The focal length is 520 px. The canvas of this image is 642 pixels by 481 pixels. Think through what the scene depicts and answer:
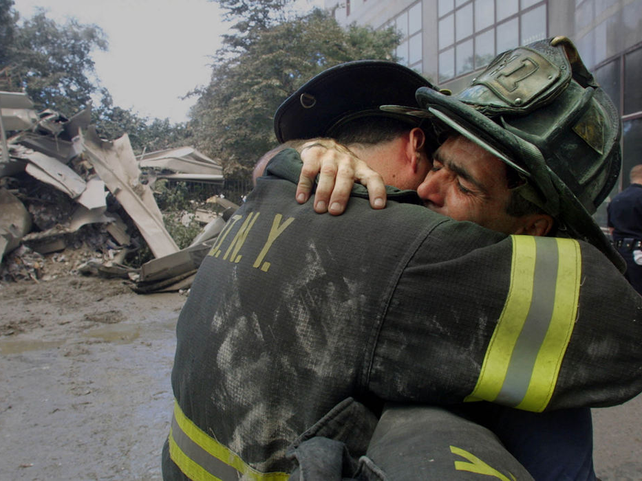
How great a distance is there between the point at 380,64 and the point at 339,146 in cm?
25

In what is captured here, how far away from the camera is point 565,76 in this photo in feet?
3.95

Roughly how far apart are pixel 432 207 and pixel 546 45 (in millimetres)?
496

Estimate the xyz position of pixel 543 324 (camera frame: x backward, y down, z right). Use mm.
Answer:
(-845, 136, 360)

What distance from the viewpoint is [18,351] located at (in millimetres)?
5470

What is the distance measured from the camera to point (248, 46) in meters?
20.7

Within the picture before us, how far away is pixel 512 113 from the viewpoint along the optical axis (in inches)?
46.2

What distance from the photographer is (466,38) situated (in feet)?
61.0

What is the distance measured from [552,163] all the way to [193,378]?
928 mm

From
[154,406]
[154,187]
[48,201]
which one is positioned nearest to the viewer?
[154,406]

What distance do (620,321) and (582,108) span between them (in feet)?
1.86

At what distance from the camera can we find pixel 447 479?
0.73 m

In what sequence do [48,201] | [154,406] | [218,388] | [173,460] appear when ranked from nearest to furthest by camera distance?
[218,388] < [173,460] < [154,406] < [48,201]

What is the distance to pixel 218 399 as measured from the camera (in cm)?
106

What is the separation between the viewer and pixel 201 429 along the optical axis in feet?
3.70

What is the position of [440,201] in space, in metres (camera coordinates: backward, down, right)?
(-1.33, -0.10, 0.30)

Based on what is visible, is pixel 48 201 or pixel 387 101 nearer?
pixel 387 101

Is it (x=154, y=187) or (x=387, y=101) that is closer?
(x=387, y=101)

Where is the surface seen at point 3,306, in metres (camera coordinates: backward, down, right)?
(-7.47, 0.95, -4.56)

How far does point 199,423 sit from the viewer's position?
3.72 ft

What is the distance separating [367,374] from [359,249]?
0.22 metres

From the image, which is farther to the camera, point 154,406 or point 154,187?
point 154,187

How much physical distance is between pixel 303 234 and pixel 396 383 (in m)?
0.34
